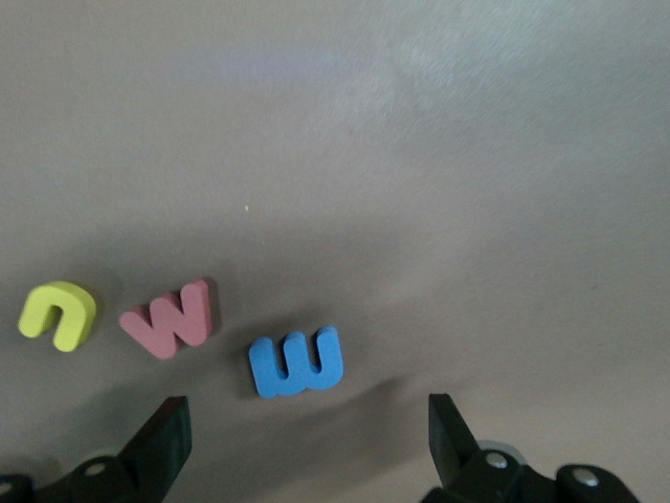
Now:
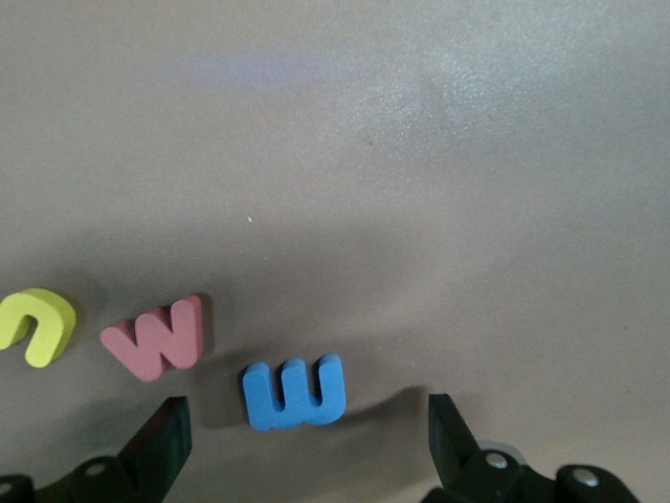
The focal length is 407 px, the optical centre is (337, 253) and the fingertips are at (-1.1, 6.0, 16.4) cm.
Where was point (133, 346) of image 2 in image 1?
[149, 328]
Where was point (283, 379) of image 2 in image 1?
[285, 351]
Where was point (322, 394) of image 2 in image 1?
[321, 362]
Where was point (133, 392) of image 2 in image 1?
[151, 370]
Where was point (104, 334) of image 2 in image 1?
[122, 319]
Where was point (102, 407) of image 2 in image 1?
[124, 385]
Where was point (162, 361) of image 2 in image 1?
[176, 340]
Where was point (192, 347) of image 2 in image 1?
[201, 326]
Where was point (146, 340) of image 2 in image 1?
[160, 321]
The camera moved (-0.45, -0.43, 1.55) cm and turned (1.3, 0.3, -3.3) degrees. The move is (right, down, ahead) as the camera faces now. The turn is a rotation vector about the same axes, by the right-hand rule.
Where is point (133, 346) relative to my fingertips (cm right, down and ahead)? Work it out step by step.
Same point in image 1: (149, 328)
Lens distortion: small
With the camera's turn undone = (149, 328) rotated by (-1.3, -0.3, 3.3) degrees = (141, 327)
Shift in y = 327 - 346 = -19 px
Pixels from centre = 327 - 253 = 74 px
Depth = (focal length · move down - pixels from centre · move ahead) / shift = (407 · (-0.43) - 74 · 1.55) / (-19) = (-175.01 - 114.7) / (-19) = -289.71 / (-19) = 15.2 cm
Right of the camera = (x - centre x) · depth / focal length = (133 - 337) · 15.2 / 407 = -7.6 cm
Down from the camera = (y - centre y) · depth / focal length = (346 - 253) · 15.2 / 407 = 3.5 cm
Offset = (right, down, depth) - fingertips = (-7.6, 3.5, 15.2) - (-1.1, 6.0, 16.4) = (-6.5, -2.5, -1.2) cm
Would closing now pinch that exact spot? no
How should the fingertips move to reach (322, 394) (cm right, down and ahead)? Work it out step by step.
Same point in image 1: (321, 362)
Lens distortion: small
With the camera's turn undone = (321, 362) rotated by (-1.3, -0.3, 3.3) degrees = (312, 371)
Shift in y = 371 - 394 = -23 px
Pixels from centre = 371 - 253 = 118 px
Depth = (focal length · move down - pixels from centre · move ahead) / shift = (407 · (-0.43) - 118 · 1.55) / (-23) = (-175.01 - 182.9) / (-23) = -357.91 / (-23) = 15.6 cm
Right of the camera = (x - centre x) · depth / focal length = (322 - 337) · 15.6 / 407 = -0.6 cm
Down from the camera = (y - centre y) · depth / focal length = (394 - 253) · 15.6 / 407 = 5.4 cm
Offset = (right, down, depth) - fingertips = (-0.6, 5.4, 15.6) - (-1.1, 6.0, 16.4) = (0.5, -0.6, -0.8) cm
Would closing now pinch that exact spot? yes
